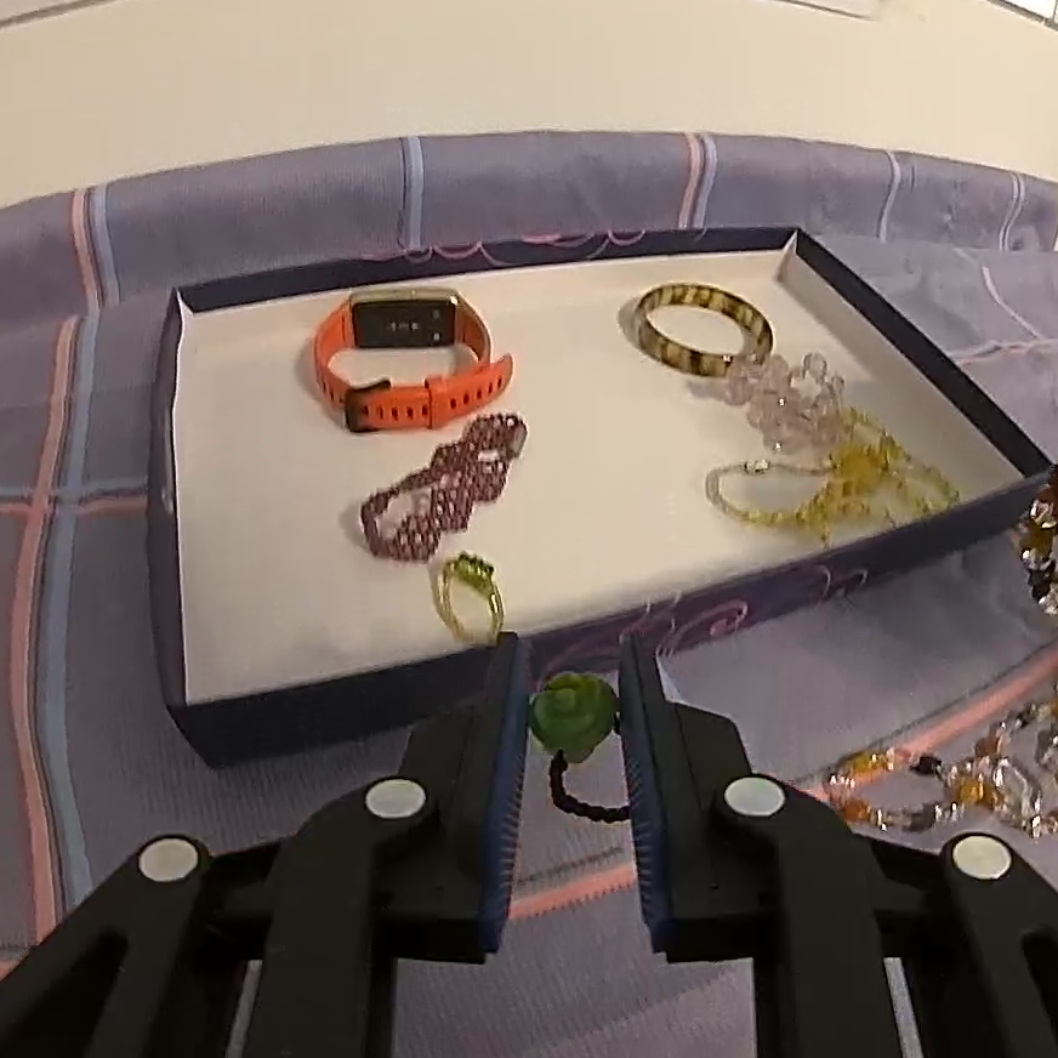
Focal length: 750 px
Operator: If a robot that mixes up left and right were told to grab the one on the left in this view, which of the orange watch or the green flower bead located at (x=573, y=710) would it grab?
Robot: The green flower bead
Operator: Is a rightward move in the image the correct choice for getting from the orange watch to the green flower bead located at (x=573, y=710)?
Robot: Yes
